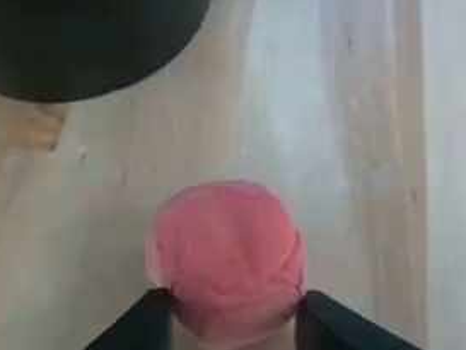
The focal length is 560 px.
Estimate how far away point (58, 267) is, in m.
0.128
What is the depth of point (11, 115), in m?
0.150
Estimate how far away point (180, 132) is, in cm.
14.3
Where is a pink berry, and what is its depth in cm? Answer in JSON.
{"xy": [226, 262], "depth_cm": 10.2}
